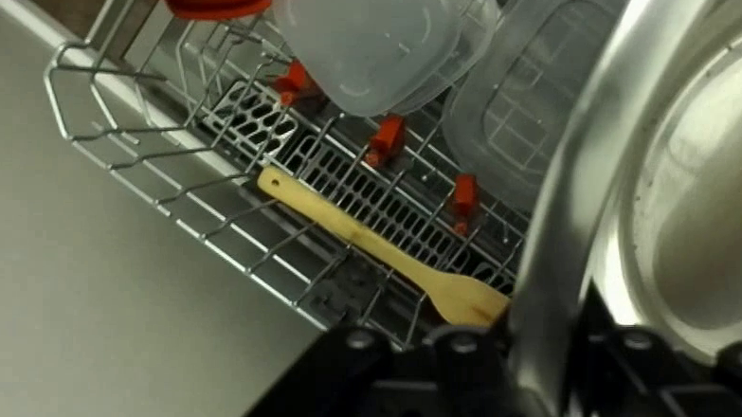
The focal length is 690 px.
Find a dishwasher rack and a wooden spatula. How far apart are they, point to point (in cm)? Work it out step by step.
Dishwasher rack: at (205, 102), depth ≈ 69.0 cm
Wooden spatula: at (465, 299), depth ≈ 66.6 cm
Gap in the image plane ≈ 32.2 cm
Depth gap = 69.0 - 66.6 = 2.4 cm
Total distance = √(gap in the image plane² + depth gap²) = √(32.2² + 2.4²) = 32.3 cm
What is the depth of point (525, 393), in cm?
10.4
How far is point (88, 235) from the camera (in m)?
0.658
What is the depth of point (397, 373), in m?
0.118
